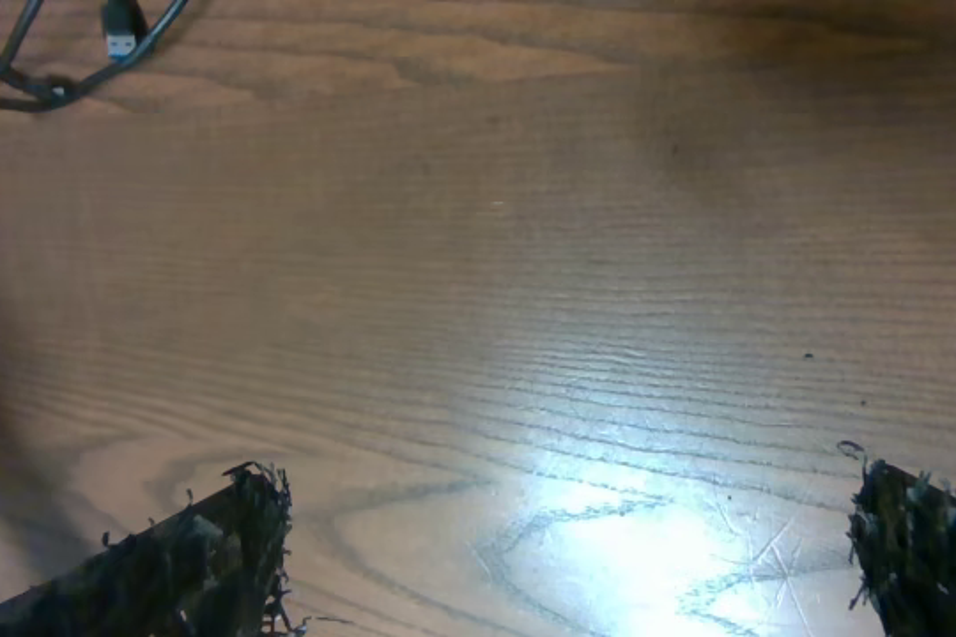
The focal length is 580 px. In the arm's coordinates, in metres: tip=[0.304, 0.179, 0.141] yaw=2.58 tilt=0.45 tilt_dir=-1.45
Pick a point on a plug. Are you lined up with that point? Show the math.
Plug: at (126, 38)
Where the gripper would land: (663, 370)
Error right in the image ~ -0.269 m
Error up in the image ~ 0.158 m
Image right, in the arm's axes = (cos(yaw), sin(yaw)) = (cos(2.58), sin(2.58)) = (-0.846, 0.533)
Image up, in the arm's axes = (-sin(yaw), cos(yaw)) = (-0.533, -0.846)
Move = error right * image right + error up * image up = -0.269 * (-0.846, 0.533) + 0.158 * (-0.533, -0.846) = (0.143, -0.277) m
Goal = tip + move = (0.304, 0.179) + (0.143, -0.277) = (0.447, -0.098) m
Distance to move = sqrt(0.143**2 + (-0.277)**2) = 0.312 m
Lined up (within 0.02 m)? 0.312 >= 0.02, so no
